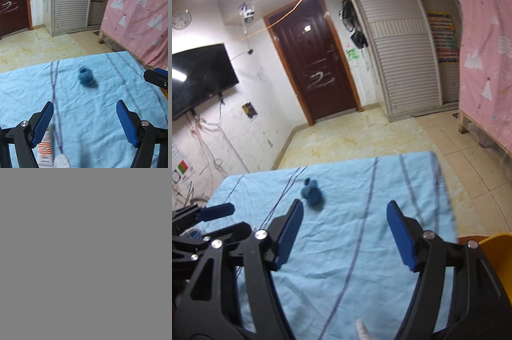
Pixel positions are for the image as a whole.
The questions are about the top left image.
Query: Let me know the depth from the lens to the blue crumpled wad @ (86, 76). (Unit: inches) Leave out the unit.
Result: 8.6
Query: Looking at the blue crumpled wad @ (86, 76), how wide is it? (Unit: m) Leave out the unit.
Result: 0.030
